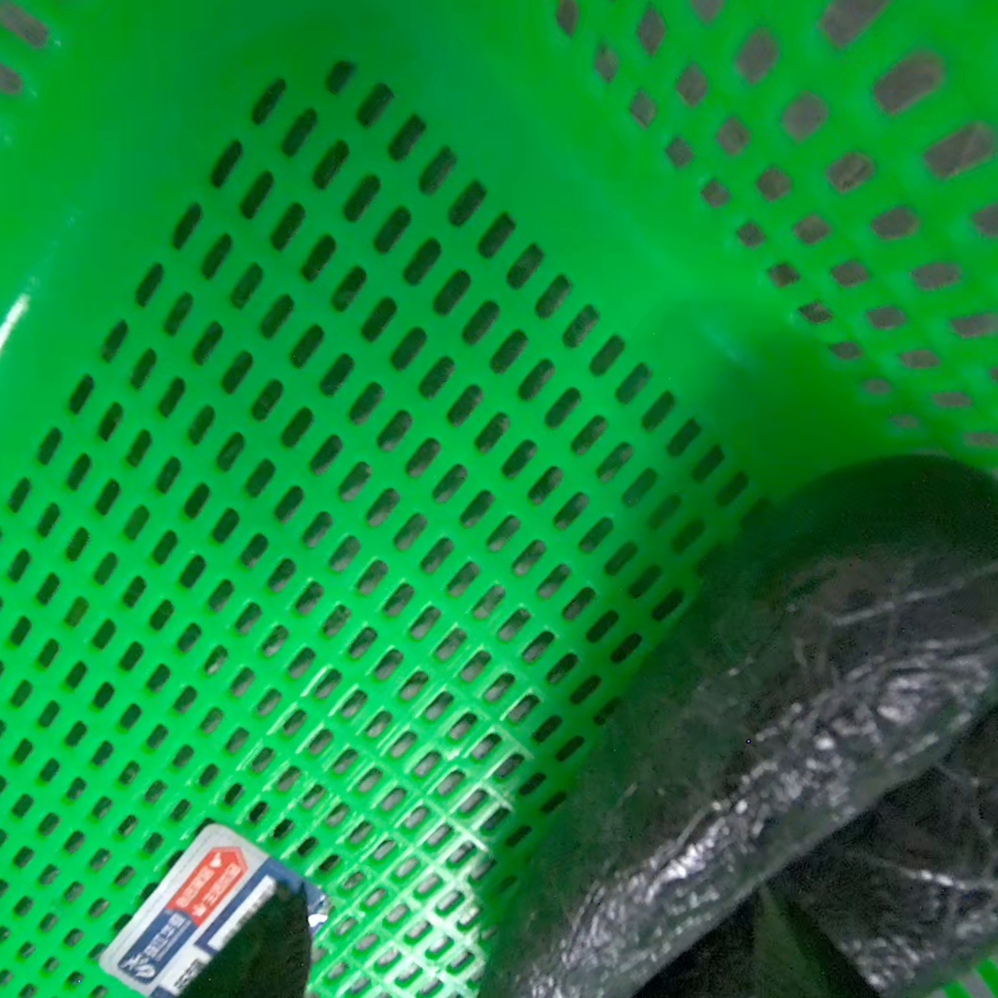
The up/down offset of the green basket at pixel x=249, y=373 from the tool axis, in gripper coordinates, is 6.7 cm up.
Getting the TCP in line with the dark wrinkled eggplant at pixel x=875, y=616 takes 4.6 cm right and 4.3 cm up.
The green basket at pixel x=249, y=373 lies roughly 9.8 cm from the fingertips.
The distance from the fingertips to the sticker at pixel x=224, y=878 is 8.8 cm.
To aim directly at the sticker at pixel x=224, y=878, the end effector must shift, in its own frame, down.
